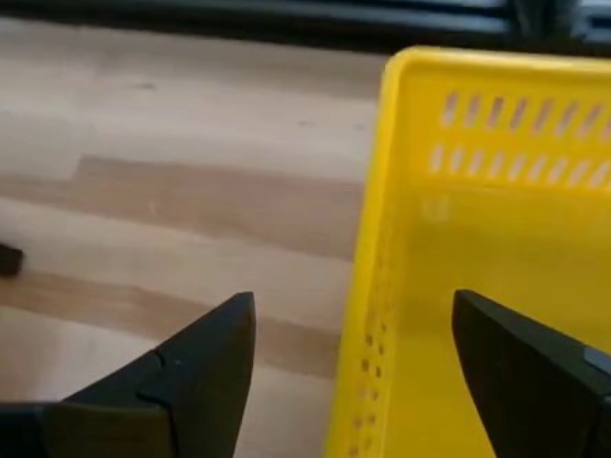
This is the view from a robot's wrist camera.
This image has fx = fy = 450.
What is the depth separation between the yellow basket at (529,246) and the surface at (79,44), the farther of the two in inches? Answer in JSON.
Answer:
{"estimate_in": 2.4}
If you stretched a string from the surface at (545,290) straight to the yellow basket at (529,246), how long would it be in inches? Answer in JSON.
Answer:
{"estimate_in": 0.7}
Compute the depth of the surface at (542,150) in camera coordinates. (Unit: inches) Answer in JSON.
Answer:
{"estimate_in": 6.1}
